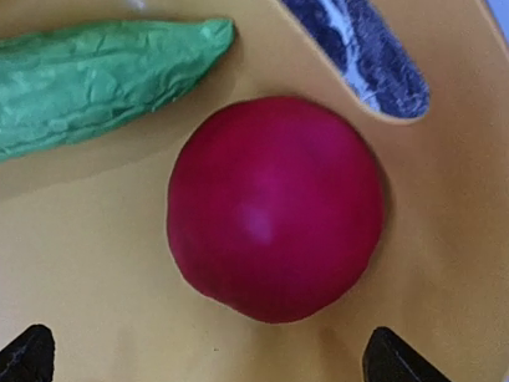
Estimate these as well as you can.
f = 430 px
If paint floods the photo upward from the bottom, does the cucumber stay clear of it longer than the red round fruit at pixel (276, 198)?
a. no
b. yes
b
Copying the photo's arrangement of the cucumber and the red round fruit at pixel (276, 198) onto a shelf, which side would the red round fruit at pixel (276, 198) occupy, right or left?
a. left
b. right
b
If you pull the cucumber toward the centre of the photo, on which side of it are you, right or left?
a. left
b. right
b
